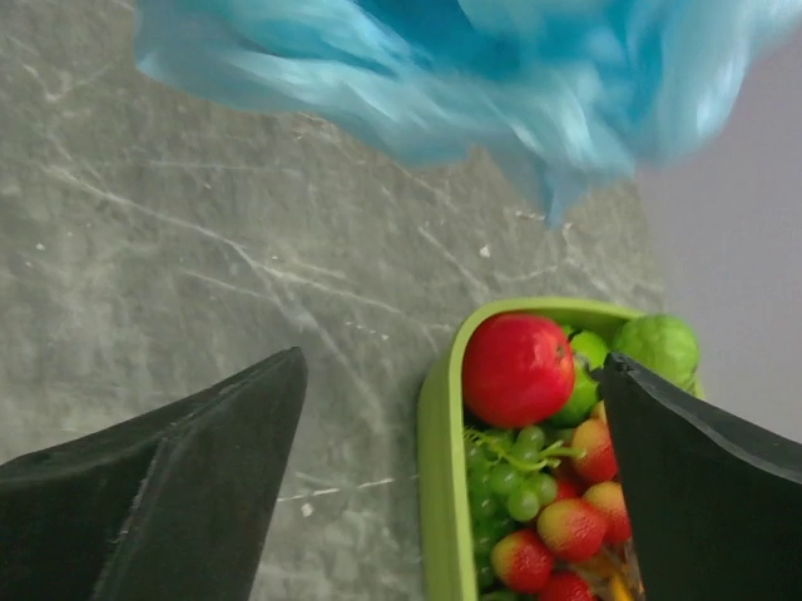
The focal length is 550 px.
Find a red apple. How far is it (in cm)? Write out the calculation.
Location: (518, 369)
Endpoints: (518, 313), (518, 427)
Size in pixels = 427 - 313 = 114 px
Physical size ≈ 7.3 cm
Distance from the camera = focal length * physical size / size in pixels = 550 * 7.3 / 114 = 35.2 cm
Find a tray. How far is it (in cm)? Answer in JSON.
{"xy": [595, 316], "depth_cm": 43.5}
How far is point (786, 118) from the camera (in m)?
0.55
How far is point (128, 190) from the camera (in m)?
0.32
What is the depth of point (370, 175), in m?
0.44
